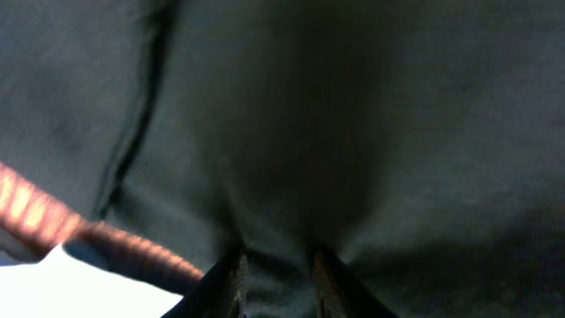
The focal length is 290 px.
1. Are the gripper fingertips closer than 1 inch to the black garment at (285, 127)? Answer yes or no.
no
